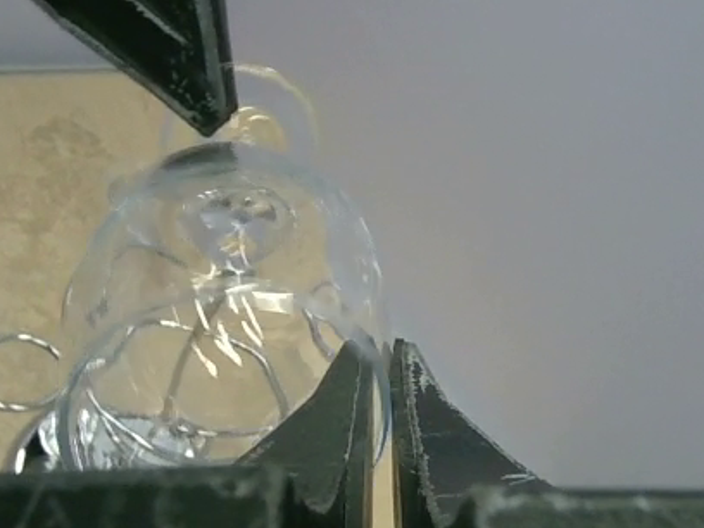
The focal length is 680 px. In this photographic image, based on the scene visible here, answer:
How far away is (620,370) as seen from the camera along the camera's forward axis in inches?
24.27

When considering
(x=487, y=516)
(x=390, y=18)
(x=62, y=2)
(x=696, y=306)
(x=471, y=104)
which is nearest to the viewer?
(x=487, y=516)

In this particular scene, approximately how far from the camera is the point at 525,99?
62.5 cm

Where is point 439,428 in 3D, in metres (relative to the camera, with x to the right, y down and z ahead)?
(0.012, 0.023, 0.093)

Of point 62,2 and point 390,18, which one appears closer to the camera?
point 62,2

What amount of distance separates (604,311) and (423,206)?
0.223 meters

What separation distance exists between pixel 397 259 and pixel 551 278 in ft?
0.627

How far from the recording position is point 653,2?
0.528 meters

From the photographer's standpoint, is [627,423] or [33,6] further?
[33,6]

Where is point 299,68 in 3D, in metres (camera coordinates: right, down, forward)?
(-0.062, -0.234, 0.821)

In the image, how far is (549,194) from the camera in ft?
2.060

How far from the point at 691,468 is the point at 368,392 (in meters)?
0.586

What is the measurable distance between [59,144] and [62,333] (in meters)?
0.248

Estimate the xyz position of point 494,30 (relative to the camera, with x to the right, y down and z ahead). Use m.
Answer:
(0.134, -0.219, 0.632)

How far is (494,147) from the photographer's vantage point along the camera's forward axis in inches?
25.93

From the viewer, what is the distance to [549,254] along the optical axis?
2.108 ft

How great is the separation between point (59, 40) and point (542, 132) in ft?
1.969

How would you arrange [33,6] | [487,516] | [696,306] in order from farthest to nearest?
[33,6], [696,306], [487,516]

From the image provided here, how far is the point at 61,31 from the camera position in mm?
844

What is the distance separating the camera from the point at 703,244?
0.542 metres

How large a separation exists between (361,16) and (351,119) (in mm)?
112

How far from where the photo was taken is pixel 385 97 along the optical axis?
0.740 metres
